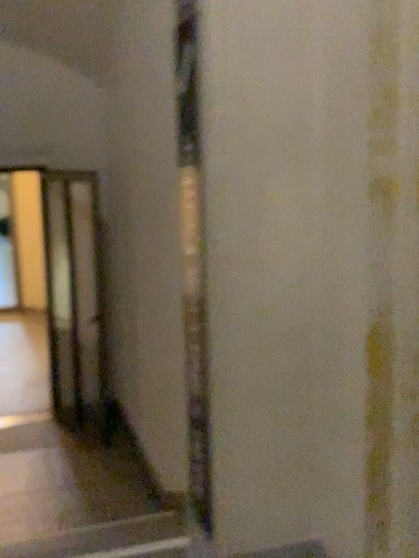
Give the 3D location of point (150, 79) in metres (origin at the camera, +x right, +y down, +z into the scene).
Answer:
(-0.36, -1.21, 4.02)

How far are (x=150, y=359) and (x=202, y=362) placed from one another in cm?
242

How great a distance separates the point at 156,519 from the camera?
9.88 ft

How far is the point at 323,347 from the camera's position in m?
1.88

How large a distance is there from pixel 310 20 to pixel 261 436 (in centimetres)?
115

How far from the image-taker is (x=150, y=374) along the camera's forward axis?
14.0ft

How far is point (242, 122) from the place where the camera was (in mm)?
1752

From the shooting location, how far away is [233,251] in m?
1.81

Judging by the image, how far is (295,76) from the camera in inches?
69.6

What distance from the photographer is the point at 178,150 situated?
1.90 m

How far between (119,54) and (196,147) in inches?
116

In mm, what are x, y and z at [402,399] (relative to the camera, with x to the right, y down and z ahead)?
(474, 295, 1659)

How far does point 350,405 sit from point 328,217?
50 centimetres

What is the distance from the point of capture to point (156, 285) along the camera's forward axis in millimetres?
3940

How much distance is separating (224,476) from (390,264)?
0.77 metres

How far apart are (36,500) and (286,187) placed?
11.4 ft

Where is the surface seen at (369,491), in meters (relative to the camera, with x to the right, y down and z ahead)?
(0.42, 0.55, 1.77)

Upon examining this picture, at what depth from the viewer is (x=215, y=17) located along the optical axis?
1668 millimetres
